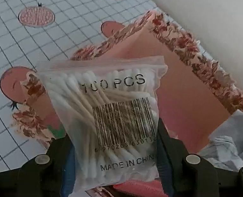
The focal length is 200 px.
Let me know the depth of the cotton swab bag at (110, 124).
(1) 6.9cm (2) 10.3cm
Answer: 2
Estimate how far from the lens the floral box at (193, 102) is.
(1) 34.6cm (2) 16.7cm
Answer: 1
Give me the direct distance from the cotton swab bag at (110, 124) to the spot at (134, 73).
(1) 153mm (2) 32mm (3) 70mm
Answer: 2
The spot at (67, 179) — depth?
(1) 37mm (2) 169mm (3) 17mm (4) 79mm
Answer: 4
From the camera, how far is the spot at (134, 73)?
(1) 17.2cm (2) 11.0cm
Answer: 2
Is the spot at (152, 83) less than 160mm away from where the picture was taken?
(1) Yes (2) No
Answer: 1
